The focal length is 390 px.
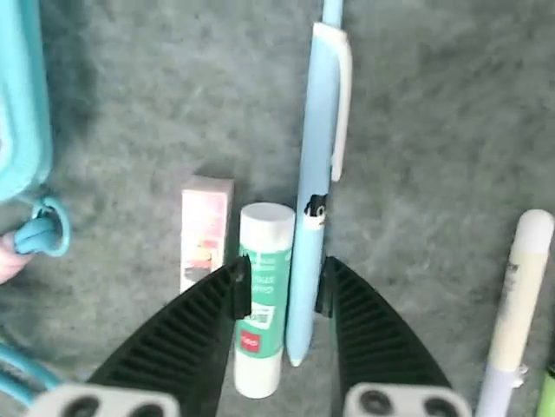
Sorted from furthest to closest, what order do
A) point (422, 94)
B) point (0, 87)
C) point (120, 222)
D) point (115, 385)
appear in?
point (120, 222) → point (422, 94) → point (0, 87) → point (115, 385)

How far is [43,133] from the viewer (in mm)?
124

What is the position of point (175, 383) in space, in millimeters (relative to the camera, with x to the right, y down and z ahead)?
(-23, 36, 81)

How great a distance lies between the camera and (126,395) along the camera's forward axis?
72mm

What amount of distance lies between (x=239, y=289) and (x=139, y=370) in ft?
0.138

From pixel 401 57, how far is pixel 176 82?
7.8 cm

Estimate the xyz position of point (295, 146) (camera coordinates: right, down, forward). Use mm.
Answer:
(4, -23, 144)

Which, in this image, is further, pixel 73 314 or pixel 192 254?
pixel 73 314

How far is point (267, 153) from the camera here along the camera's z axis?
145 mm

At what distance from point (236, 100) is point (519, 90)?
0.098 metres

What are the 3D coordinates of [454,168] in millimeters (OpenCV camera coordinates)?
(63, -15, 145)

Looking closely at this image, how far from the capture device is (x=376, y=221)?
0.505ft

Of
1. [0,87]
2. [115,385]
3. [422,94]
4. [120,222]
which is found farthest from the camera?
[120,222]

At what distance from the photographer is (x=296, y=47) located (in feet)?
0.432

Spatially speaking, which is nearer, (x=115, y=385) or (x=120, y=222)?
(x=115, y=385)

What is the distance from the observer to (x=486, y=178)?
5.76 inches

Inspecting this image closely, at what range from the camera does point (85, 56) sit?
135 mm

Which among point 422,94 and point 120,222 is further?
point 120,222

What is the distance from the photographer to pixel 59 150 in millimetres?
147

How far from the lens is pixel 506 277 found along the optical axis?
0.161 metres

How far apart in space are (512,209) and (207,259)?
0.387 ft

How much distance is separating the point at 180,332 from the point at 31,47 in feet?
0.309

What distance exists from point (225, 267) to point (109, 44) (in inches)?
3.32
